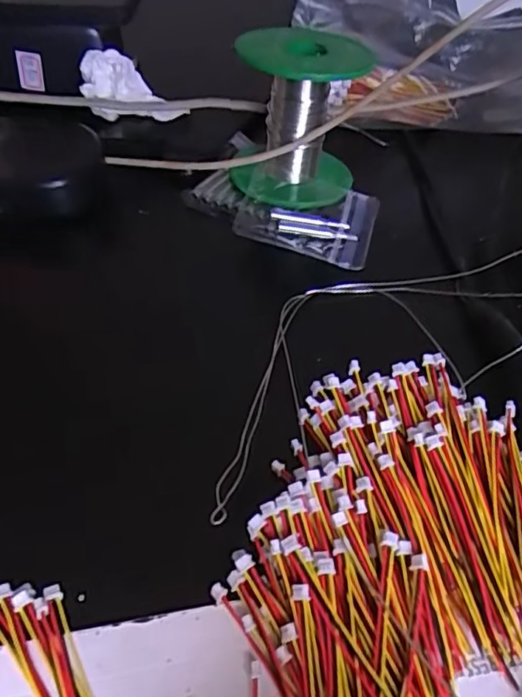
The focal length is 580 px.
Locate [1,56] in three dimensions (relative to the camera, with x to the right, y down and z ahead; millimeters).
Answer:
(-154, -174, 342)

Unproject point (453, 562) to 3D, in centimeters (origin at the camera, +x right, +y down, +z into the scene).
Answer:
(6.3, 6.9, 19.3)

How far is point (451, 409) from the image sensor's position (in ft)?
0.738

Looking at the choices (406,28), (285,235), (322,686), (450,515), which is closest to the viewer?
(322,686)

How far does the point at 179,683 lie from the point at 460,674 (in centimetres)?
8.4

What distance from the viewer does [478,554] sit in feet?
0.629

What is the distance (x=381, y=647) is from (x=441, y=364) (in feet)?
0.344

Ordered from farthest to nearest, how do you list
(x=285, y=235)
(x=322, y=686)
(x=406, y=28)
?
(x=406, y=28) > (x=285, y=235) > (x=322, y=686)

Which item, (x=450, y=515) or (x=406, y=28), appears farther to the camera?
(x=406, y=28)

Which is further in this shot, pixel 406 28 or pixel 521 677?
pixel 406 28

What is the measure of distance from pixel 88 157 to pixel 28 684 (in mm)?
240

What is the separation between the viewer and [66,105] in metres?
0.340

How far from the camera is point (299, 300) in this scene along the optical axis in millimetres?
271

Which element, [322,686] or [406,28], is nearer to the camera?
[322,686]

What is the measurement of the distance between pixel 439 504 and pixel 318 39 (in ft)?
0.727

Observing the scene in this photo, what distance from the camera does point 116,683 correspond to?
180 millimetres

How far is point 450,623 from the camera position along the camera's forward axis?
18.8 cm

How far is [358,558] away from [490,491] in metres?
0.053

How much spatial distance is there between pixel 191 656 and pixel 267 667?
0.076 ft

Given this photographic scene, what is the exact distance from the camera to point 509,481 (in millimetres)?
207

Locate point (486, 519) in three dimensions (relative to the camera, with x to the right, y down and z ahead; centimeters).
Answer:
(7.6, 5.7, 19.7)

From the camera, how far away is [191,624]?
0.189 meters

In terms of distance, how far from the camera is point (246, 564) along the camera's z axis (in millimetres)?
192
